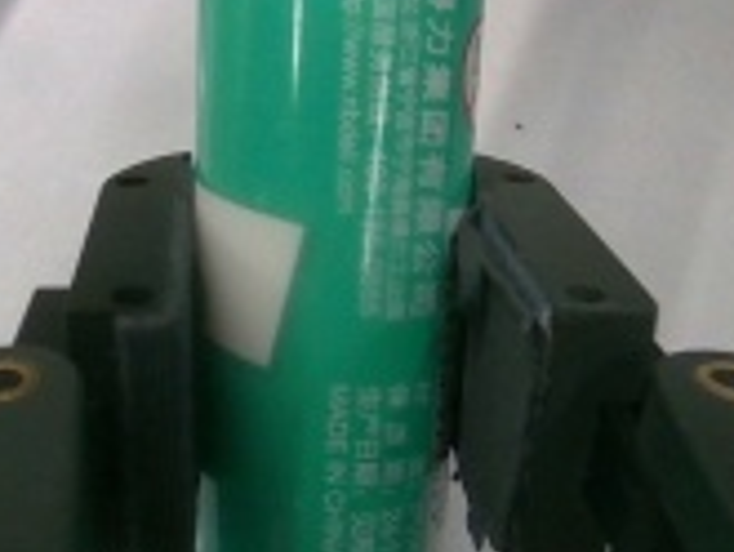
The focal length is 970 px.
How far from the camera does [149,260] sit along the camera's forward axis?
8.8cm

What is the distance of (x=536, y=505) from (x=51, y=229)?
0.424 ft

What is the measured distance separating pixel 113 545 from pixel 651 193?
0.402 ft

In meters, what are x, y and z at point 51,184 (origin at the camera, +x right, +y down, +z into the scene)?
(-0.064, -0.018, 0.191)

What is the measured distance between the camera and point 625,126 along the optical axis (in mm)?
182

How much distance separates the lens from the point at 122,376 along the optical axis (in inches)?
3.09

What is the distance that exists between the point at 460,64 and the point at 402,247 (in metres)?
0.02

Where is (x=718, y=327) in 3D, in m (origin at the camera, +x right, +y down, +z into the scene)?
(0.055, 0.008, 0.162)

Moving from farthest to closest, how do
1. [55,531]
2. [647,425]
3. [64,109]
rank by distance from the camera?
[64,109] > [647,425] > [55,531]

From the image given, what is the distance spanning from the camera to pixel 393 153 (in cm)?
9.0

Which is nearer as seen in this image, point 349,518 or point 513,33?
point 349,518

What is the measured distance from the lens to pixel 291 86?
8.9cm

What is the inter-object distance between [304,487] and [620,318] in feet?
0.11

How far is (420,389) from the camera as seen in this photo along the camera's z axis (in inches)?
3.72

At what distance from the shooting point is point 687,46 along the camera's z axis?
0.618 ft

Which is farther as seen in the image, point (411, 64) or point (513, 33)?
point (513, 33)

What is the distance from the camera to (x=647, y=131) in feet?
0.59

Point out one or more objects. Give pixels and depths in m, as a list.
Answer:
- glue stick (331, 215): 0.090 m
